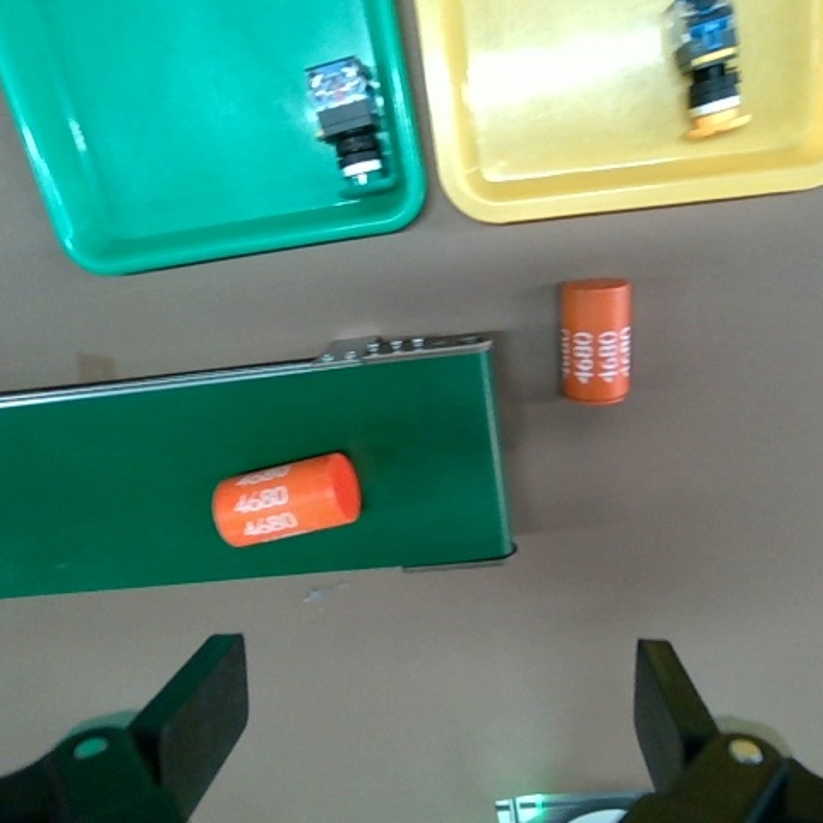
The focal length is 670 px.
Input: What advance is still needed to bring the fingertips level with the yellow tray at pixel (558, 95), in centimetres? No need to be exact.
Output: Roughly 29 cm.
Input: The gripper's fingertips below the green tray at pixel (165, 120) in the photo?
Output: Yes.
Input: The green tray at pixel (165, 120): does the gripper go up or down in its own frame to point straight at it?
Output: Up.
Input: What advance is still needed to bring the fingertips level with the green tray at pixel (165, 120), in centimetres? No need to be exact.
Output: Roughly 30 cm.
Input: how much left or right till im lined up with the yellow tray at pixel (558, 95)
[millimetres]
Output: Right 56 mm.
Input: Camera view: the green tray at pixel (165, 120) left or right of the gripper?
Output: Left.
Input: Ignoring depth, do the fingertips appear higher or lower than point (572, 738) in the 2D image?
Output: Higher.
